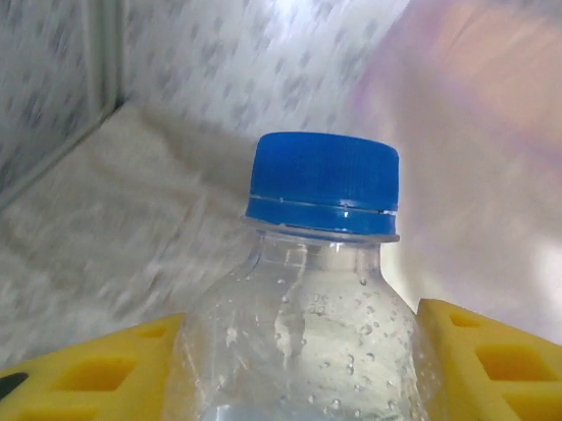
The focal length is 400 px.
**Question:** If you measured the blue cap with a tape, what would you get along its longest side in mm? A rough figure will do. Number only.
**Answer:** 31

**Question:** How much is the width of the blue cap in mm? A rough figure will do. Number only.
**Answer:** 19

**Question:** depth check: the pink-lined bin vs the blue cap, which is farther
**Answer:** pink-lined bin

